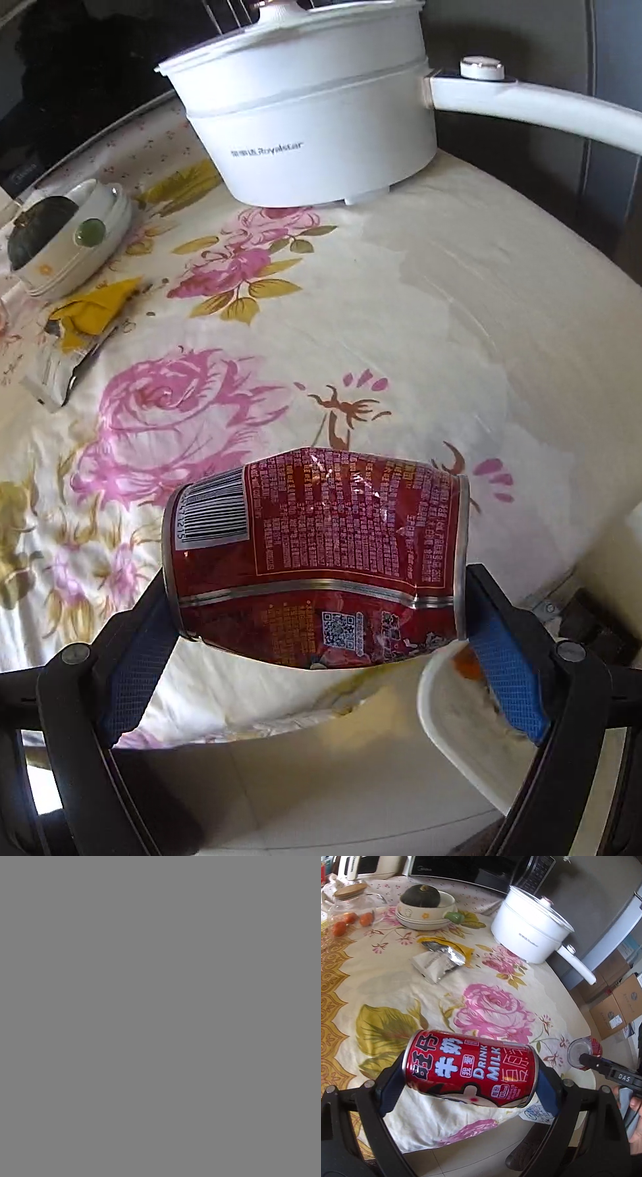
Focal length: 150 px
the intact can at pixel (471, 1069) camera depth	88 mm.
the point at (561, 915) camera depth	500 mm.
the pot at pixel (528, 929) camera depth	335 mm.
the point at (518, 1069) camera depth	92 mm.
